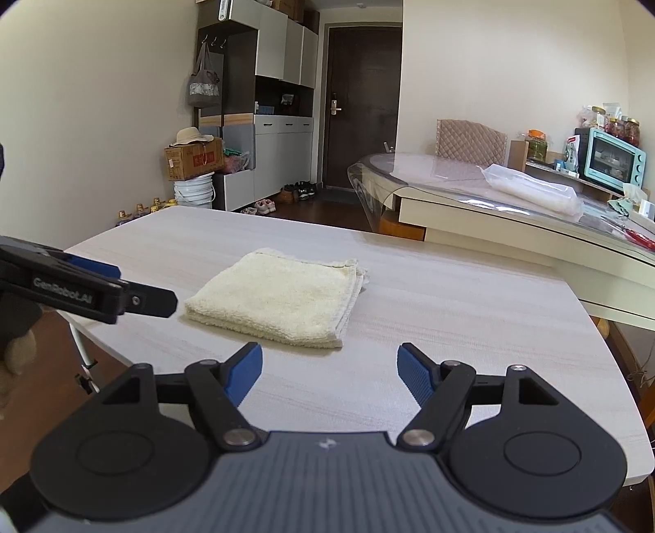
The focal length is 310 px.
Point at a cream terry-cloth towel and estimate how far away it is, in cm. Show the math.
Pixel: (271, 294)
Opposite edges: (202, 287), (353, 306)
Apparent span = sqrt((353 - 202)**2 + (306 - 287)**2) = 152 px
True span ~ 14.6 cm
Distance from the camera = focal length * true span / apparent span = 310 * 14.6 / 152 = 29.8 cm
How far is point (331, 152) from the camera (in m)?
3.41
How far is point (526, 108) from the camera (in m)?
1.32
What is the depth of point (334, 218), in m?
2.63
